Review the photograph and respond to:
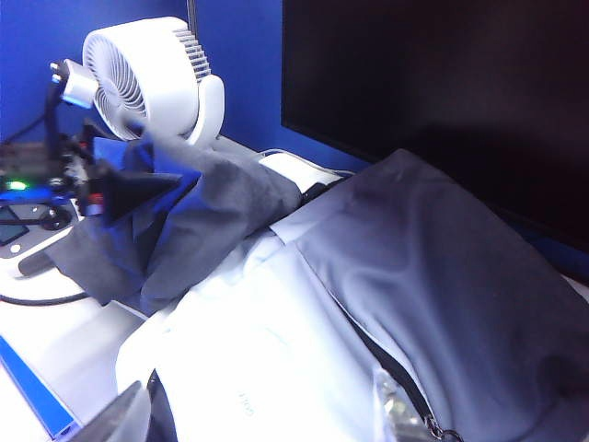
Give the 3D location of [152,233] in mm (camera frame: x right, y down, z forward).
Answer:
(-179, 17, 509)

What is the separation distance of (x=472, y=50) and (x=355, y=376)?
1.173ft

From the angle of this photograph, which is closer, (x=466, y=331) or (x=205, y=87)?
(x=466, y=331)

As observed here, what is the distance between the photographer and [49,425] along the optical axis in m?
0.48

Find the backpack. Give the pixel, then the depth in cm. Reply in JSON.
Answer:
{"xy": [259, 342], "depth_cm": 44.0}

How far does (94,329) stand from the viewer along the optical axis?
1.913 feet

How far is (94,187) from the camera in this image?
0.36 meters

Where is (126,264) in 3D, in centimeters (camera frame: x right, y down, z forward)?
(-21.4, 5.6, 51.8)

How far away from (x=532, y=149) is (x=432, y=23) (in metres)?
0.18

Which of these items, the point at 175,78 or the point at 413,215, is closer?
the point at 413,215

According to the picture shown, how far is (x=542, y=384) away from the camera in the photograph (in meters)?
0.36

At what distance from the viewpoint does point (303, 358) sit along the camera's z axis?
16.78 inches

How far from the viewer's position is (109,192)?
38.3cm

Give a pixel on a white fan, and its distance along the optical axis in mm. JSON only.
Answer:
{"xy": [148, 77], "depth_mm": 657}

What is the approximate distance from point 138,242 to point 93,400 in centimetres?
19.6

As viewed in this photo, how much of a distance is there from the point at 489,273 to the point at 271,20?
0.60 metres

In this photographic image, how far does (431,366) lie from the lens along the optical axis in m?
0.39

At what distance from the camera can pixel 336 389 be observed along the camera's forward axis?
1.319ft

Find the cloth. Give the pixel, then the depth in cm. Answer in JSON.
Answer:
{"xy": [185, 231], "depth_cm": 50.3}

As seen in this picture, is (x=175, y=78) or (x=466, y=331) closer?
(x=466, y=331)
